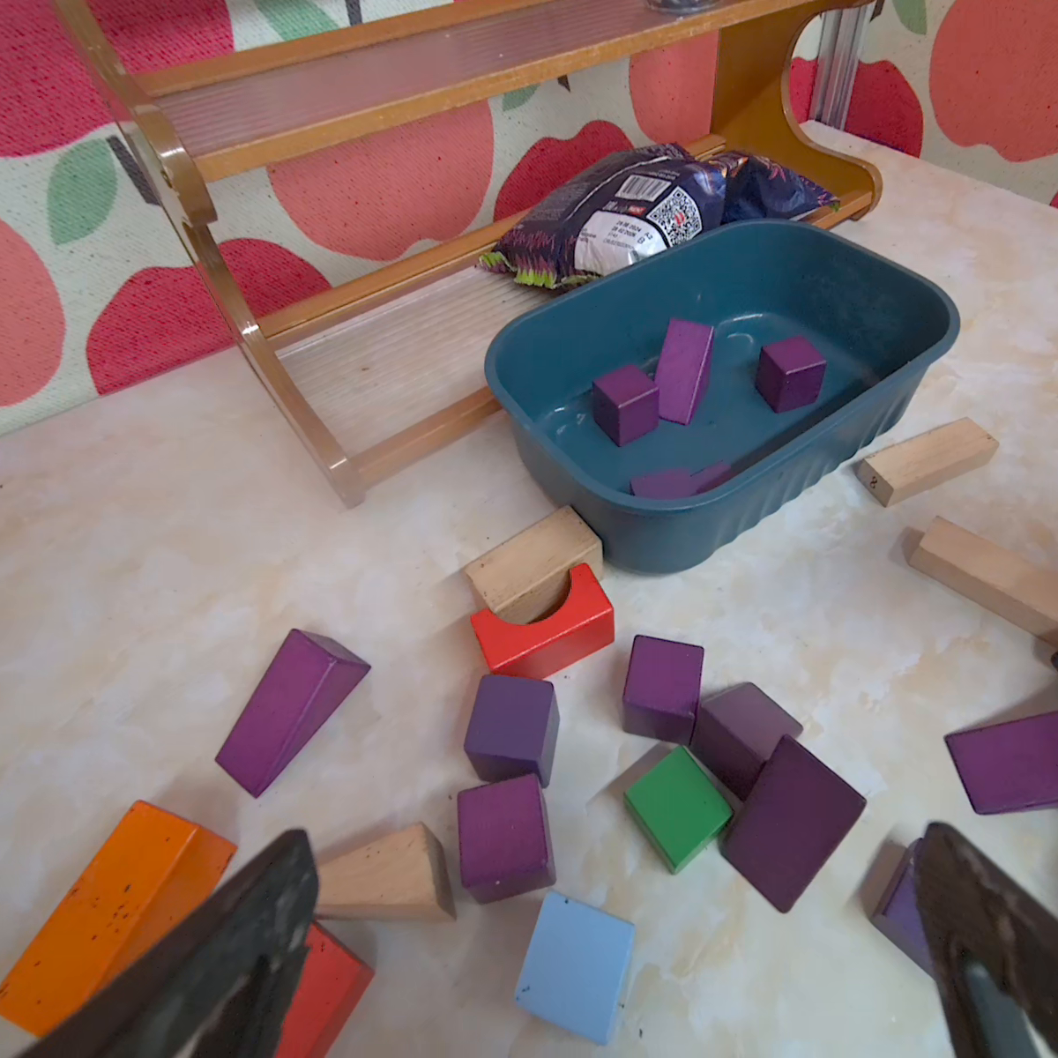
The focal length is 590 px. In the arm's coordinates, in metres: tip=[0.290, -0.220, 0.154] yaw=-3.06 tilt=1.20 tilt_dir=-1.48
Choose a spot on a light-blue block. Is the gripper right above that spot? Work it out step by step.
Light-blue block: pixel (574, 951)
Going straight down, the gripper lands at: (621, 959)
Gap right in the picture ≈ -0.015 m
Gap up in the picture ≈ 0.002 m
Picture right, in the arm's axes = (cos(yaw), sin(yaw)) = (cos(-3.06), sin(-3.06)) = (-0.997, -0.082)
Picture up, in the arm's axes = (-sin(yaw), cos(yaw)) = (0.082, -0.997)
Move = gap right × picture right + gap up × picture up = -0.015 × (-0.997, -0.082) + 0.002 × (0.082, -0.997) = (0.015, -0.001) m
Target = tip + move = (0.290, -0.220) + (0.015, -0.001) = (0.305, -0.221) m
Length of the move = √(0.015² + (-0.001)²) = 0.015 m
Lined up (within 0.02 m)? 0.015 < 0.02, so yes
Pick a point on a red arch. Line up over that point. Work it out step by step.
Red arch: pixel (540, 633)
Going straight down, the gripper lands at: (621, 959)
Gap right in the picture ≈ -0.033 m
Gap up in the picture ≈ 0.107 m
Picture right, in the arm's axes = (cos(yaw), sin(yaw)) = (cos(-3.06), sin(-3.06)) = (-0.997, -0.082)
Picture up, in the arm's axes = (-sin(yaw), cos(yaw)) = (0.082, -0.997)
Move = gap right × picture right + gap up × picture up = -0.033 × (-0.997, -0.082) + 0.107 × (0.082, -0.997) = (0.042, -0.104) m
Target = tip + move = (0.290, -0.220) + (0.042, -0.104) = (0.332, -0.324) m
Length of the move = √(0.042² + (-0.104)²) = 0.112 m
Lined up before the move (within 0.02 m)? 0.112 ≥ 0.02, so no
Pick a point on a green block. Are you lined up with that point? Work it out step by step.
Green block: pixel (679, 808)
Going straight down, the gripper lands at: (621, 959)
Gap right in the picture ≈ 0.022 m
Gap up in the picture ≈ 0.044 m
Picture right, in the arm's axes = (cos(yaw), sin(yaw)) = (cos(-3.06), sin(-3.06)) = (-0.997, -0.082)
Picture up, in the arm's axes = (-sin(yaw), cos(yaw)) = (0.082, -0.997)
Move = gap right × picture right + gap up × picture up = 0.022 × (-0.997, -0.082) + 0.044 × (0.082, -0.997) = (-0.018, -0.046) m
Target = tip + move = (0.290, -0.220) + (-0.018, -0.046) = (0.272, -0.266) m
Length of the move = √((-0.018)² + (-0.046)²) = 0.049 m
Lined up (within 0.02 m)? 0.049 ≥ 0.02, so no
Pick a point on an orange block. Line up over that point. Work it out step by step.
Orange block: pixel (117, 903)
Going straight down, the gripper lands at: (621, 959)
Gap right in the picture ≈ -0.165 m
Gap up in the picture ≈ 0.015 m
Picture right, in the arm's axes = (cos(yaw), sin(yaw)) = (cos(-3.06), sin(-3.06)) = (-0.997, -0.082)
Picture up, in the arm's axes = (-sin(yaw), cos(yaw)) = (0.082, -0.997)
Move = gap right × picture right + gap up × picture up = -0.165 × (-0.997, -0.082) + 0.015 × (0.082, -0.997) = (0.166, -0.001) m
Target = tip + move = (0.290, -0.220) + (0.166, -0.001) = (0.456, -0.221) m
Length of the move = √(0.166² + (-0.001)²) = 0.166 m
Lined up before the move (within 0.02 m)? 0.166 ≥ 0.02, so no
